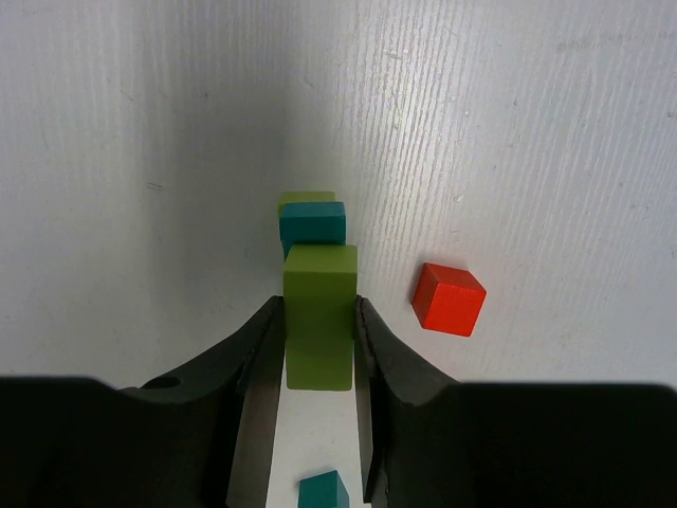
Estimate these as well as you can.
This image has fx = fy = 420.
is the lime-green block at (321,272) over 2 in off the gripper axis? True or false? -> False
Which is farther from the tips of the gripper's fingers, the teal block at (323,491) or the red cube at (447,301)? -> The teal block
From where the camera sits, is the lime-green block at (321,272) farther or closer than the teal block at (323,491)? -> Closer
